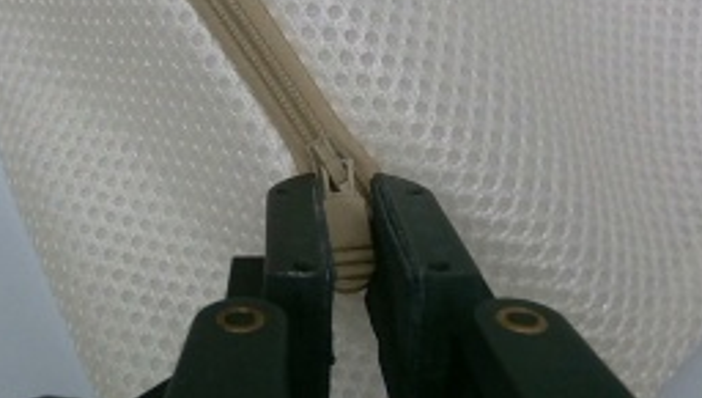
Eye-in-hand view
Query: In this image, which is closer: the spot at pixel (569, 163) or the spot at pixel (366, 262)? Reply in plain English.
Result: Out of the spot at pixel (569, 163) and the spot at pixel (366, 262), closest to the camera is the spot at pixel (366, 262).
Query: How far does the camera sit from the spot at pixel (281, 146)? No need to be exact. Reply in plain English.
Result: The z-distance from the camera to the spot at pixel (281, 146) is 4 inches.
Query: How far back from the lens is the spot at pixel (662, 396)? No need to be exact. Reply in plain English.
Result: Measured from the camera, the spot at pixel (662, 396) is 5 inches away.
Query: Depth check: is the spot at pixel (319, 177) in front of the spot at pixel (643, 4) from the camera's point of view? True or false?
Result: True
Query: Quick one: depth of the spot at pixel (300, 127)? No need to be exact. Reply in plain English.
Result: The camera is separated from the spot at pixel (300, 127) by 4 inches.
